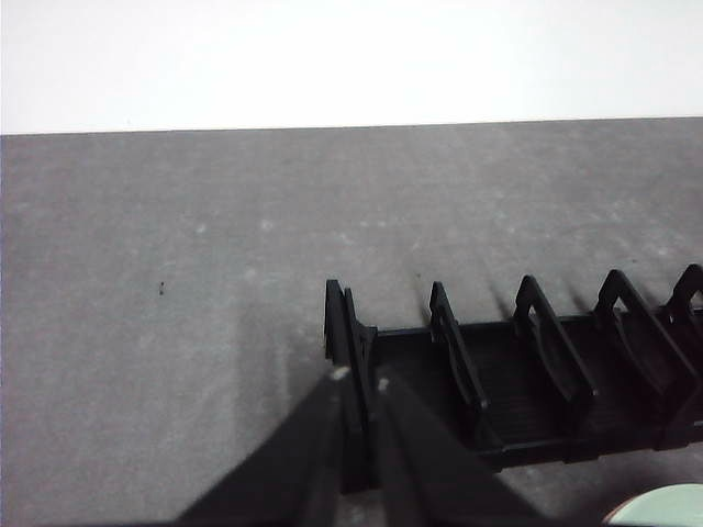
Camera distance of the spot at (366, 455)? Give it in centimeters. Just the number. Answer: 29.1
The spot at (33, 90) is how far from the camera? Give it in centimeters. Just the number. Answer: 58.5
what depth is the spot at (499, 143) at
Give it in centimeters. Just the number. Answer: 67.1
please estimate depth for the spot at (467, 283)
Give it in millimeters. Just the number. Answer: 470
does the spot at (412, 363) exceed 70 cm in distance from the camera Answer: No
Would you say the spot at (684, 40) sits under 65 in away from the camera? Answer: Yes
